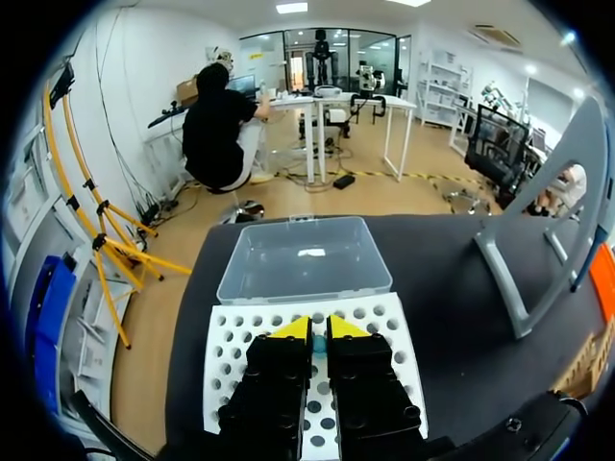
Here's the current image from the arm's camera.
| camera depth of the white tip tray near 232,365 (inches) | 3.9 |
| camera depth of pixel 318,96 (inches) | 47.6 |
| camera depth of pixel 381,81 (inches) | 36.9 |
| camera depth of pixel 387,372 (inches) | 2.7 |
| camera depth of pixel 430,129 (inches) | 124.0 |
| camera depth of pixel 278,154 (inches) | 85.3 |
